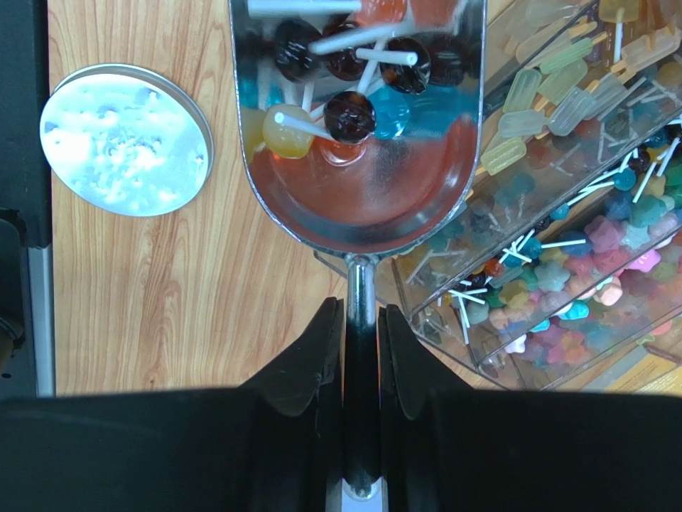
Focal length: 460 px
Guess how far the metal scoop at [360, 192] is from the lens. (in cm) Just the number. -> 12.6
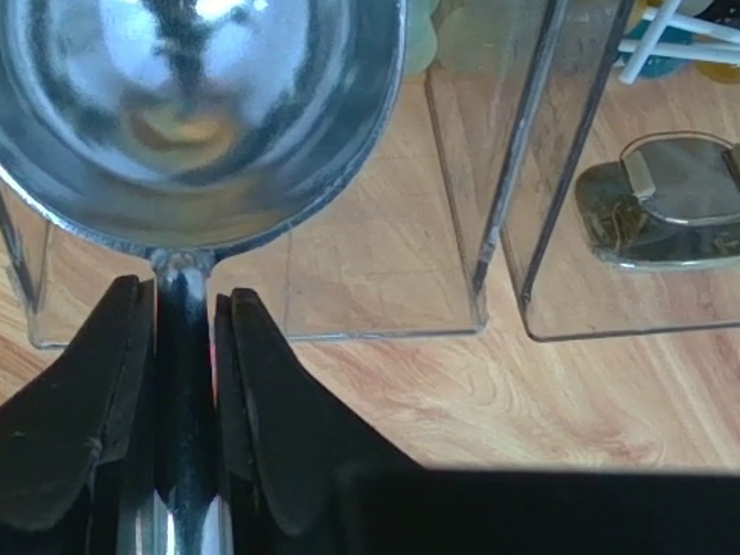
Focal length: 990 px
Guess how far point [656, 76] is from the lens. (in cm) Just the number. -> 21.2
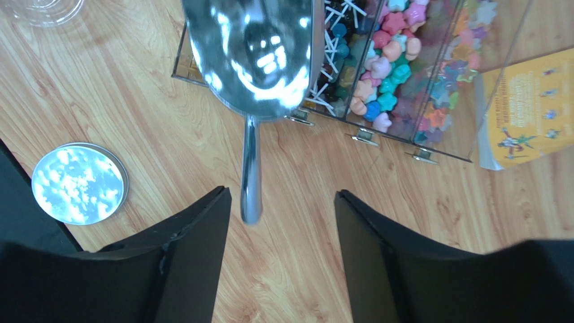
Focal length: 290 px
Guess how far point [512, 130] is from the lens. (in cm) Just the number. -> 38.1
